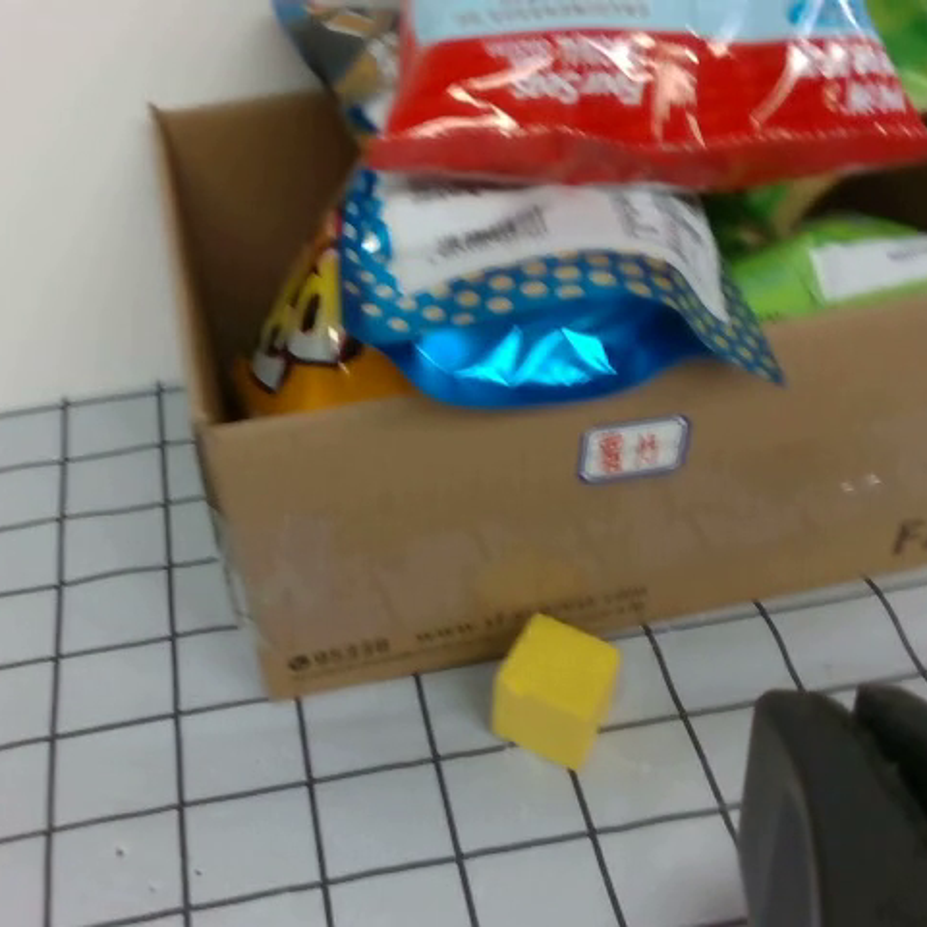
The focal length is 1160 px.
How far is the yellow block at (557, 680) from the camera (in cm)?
44.8
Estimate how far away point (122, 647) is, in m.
0.498
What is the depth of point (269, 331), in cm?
47.2
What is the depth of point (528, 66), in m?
0.347
